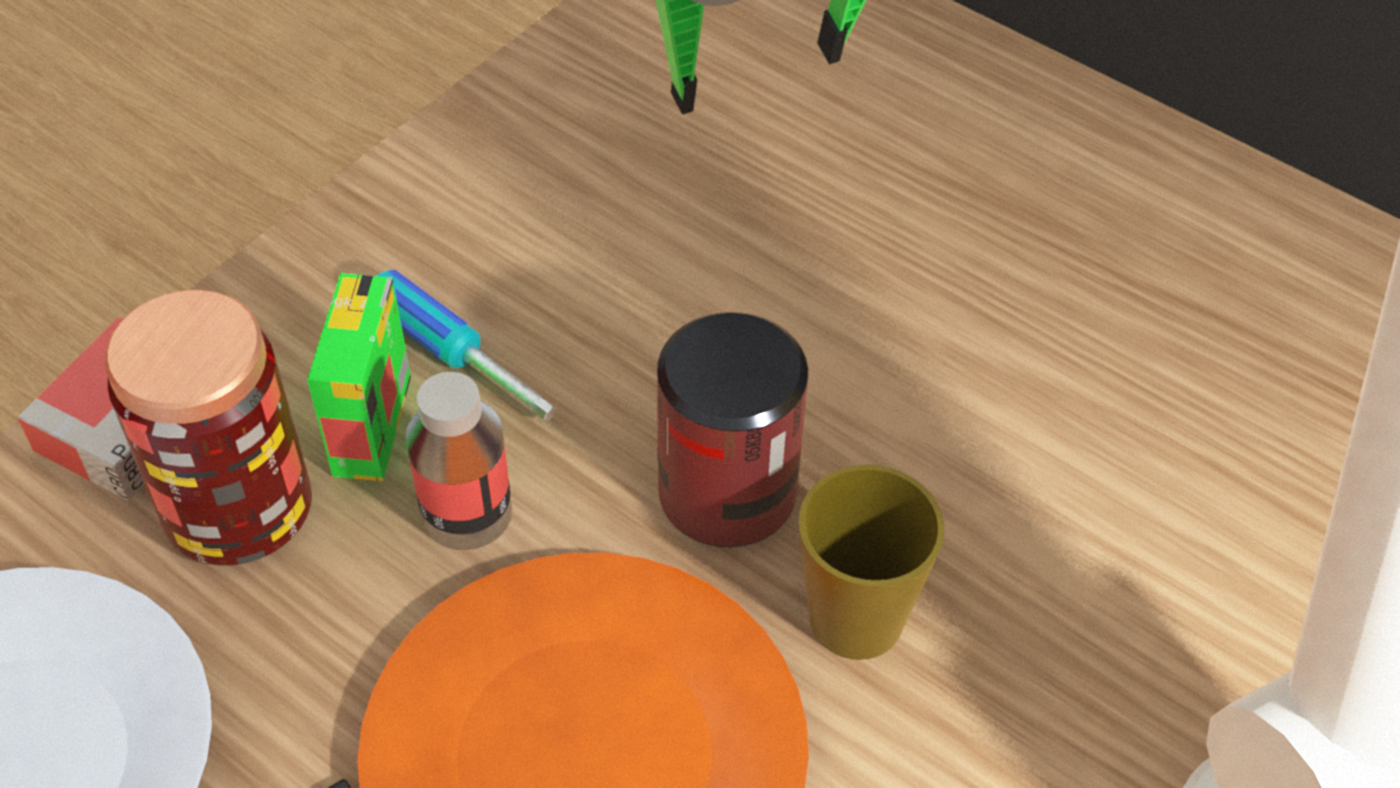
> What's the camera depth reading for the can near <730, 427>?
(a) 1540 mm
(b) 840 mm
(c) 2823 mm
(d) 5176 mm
(b)
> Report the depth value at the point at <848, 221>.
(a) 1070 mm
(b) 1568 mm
(a)
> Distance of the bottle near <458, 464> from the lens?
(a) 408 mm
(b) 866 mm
(b)
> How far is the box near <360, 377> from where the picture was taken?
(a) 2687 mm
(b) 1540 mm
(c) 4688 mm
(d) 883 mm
(d)
